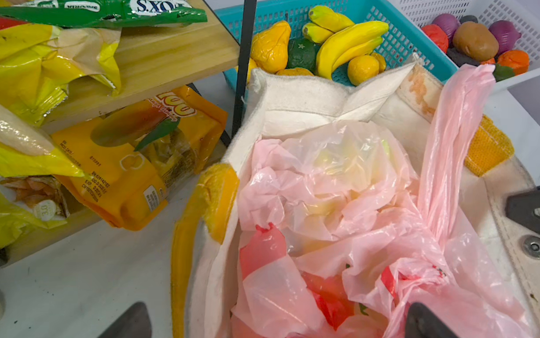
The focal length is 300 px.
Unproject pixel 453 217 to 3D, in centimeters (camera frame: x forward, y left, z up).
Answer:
(21.1, -13.3, -3.2)

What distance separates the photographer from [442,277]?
7.25 inches

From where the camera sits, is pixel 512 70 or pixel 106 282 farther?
pixel 512 70

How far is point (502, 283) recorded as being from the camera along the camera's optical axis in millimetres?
195

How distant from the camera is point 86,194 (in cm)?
33.9

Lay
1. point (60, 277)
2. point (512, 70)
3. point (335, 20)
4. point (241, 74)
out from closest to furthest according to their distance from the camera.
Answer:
point (241, 74) < point (60, 277) < point (335, 20) < point (512, 70)

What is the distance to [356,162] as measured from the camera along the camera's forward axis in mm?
218

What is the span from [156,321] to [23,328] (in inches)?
5.04

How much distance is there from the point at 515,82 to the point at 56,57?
2.099ft

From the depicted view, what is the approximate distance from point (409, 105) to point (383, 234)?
4.19 inches

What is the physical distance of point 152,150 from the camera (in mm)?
351

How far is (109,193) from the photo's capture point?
329 millimetres

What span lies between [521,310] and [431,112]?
13.7 centimetres

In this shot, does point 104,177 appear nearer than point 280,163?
No

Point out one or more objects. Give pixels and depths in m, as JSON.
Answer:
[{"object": "crumpled pink plastic bag", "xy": [347, 213], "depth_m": 0.205}]

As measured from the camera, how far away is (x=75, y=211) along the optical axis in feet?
1.202

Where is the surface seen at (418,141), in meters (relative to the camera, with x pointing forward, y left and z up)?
(0.238, -0.122, 0.021)

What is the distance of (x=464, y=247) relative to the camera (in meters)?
0.207
